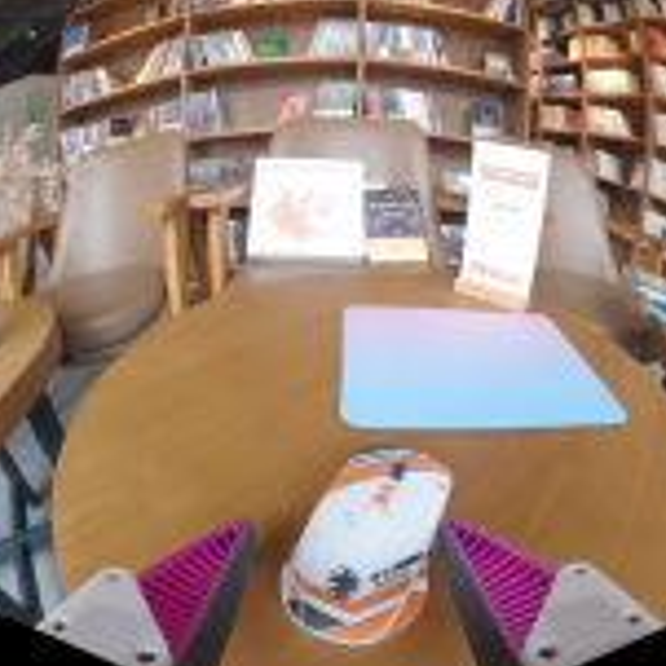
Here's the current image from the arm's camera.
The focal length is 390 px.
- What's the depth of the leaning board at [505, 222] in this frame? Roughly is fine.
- ~44 cm
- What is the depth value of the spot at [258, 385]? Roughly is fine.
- ~32 cm
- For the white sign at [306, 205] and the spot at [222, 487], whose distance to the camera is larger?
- the white sign at [306, 205]
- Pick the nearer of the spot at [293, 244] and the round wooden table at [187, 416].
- the round wooden table at [187, 416]
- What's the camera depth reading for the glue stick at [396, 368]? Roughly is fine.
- not in frame
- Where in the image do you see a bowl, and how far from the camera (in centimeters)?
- no bowl visible
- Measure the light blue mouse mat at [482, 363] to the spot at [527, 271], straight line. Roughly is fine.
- ~18 cm
